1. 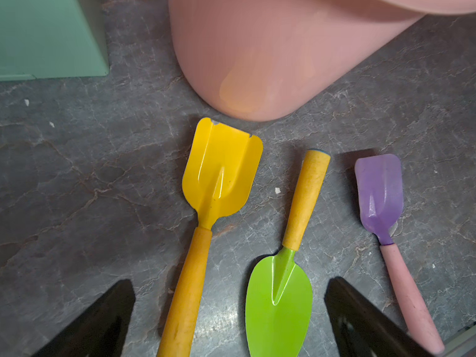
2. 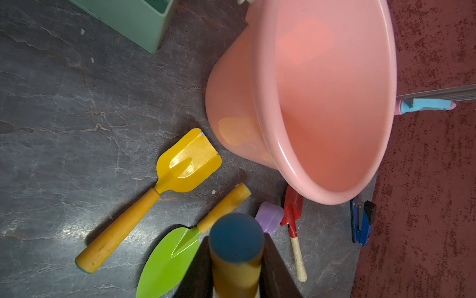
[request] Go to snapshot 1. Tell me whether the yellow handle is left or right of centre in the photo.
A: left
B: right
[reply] B
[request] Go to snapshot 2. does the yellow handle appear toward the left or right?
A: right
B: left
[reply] B
